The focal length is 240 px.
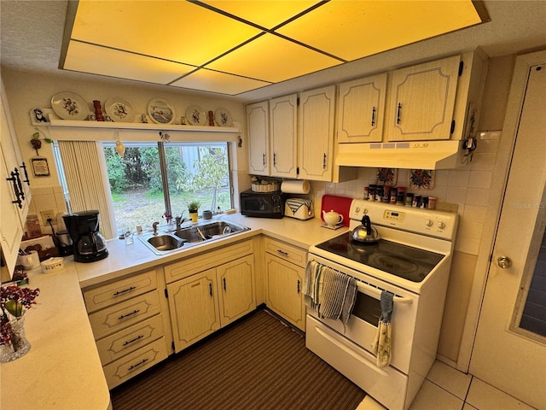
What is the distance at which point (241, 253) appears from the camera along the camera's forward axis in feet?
7.14

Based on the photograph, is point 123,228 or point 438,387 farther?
point 123,228

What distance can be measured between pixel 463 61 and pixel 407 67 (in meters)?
0.29

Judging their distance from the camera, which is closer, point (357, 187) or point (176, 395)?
point (176, 395)

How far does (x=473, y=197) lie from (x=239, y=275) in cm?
185

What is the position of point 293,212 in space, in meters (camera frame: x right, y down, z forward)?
(0.22, 0.08, 2.52)

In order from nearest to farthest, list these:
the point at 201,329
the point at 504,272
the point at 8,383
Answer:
the point at 8,383
the point at 504,272
the point at 201,329

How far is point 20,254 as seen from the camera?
156 centimetres

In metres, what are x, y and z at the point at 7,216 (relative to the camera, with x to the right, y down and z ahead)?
(-0.96, 0.04, 0.87)

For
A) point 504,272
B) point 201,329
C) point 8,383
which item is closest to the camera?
point 8,383

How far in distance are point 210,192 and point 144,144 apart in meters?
0.81

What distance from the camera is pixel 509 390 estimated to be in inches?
63.0

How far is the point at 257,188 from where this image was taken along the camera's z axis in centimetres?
266

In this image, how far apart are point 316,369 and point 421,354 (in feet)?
2.42

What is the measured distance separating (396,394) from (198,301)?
58.0 inches

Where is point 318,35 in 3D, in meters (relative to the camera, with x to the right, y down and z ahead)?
(0.20, -0.76, 1.09)

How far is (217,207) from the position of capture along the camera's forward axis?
282cm

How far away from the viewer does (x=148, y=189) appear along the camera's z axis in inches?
90.7

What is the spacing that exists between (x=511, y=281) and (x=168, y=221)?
2677 mm

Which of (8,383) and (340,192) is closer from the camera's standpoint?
(8,383)

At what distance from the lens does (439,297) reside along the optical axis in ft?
5.29

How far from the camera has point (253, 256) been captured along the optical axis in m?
2.30

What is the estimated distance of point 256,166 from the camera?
2701 mm
